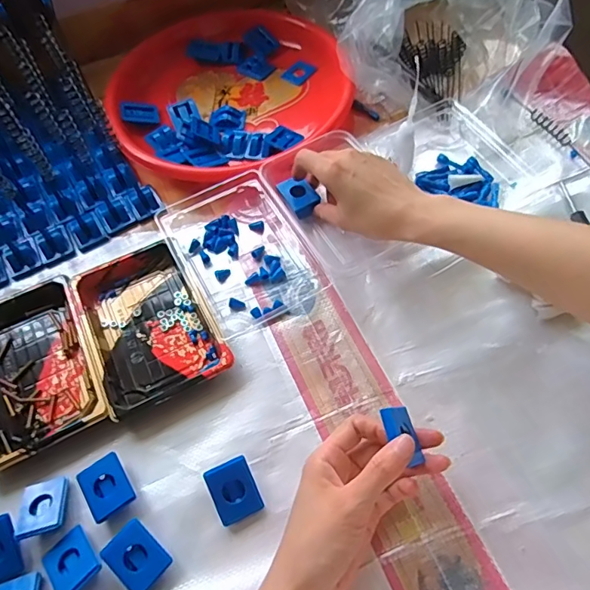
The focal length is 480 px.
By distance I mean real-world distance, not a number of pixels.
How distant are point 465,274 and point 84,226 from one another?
0.406m

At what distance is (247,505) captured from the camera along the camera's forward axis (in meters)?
0.371

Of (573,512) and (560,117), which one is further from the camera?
(560,117)

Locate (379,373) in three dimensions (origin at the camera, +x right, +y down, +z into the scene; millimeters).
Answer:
(74, 68, 423)

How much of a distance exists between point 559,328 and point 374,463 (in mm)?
235

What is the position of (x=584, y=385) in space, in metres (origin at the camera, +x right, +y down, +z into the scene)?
(0.245, 0.077, 0.408)

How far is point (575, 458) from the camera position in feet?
1.247

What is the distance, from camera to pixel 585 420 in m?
0.394

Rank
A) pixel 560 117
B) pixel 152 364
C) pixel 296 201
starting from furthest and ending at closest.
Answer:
pixel 560 117
pixel 296 201
pixel 152 364

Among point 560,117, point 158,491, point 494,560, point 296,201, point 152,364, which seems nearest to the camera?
point 494,560

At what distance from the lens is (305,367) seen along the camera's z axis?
433 millimetres

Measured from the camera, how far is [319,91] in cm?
62.8

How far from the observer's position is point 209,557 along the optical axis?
14.41 inches

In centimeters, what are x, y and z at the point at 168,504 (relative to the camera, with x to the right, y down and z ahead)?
(-10.0, 16.6, 38.3)

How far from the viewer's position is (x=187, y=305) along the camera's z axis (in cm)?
47.2

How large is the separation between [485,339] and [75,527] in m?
0.372

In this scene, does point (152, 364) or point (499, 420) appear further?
point (152, 364)

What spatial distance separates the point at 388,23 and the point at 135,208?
0.356 metres

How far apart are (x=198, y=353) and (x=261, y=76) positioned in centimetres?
40.2

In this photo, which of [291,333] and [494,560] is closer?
[494,560]

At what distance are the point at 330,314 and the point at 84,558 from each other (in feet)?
0.914

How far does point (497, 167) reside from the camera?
0.519m

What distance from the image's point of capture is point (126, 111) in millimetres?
598
